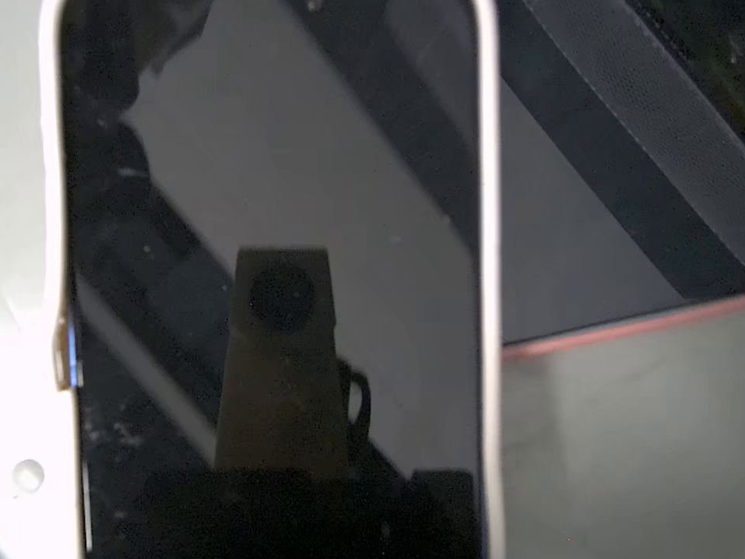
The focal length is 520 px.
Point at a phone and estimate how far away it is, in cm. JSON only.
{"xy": [272, 77], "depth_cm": 9.0}
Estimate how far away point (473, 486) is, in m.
0.091
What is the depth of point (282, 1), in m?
0.088
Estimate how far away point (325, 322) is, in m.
0.092
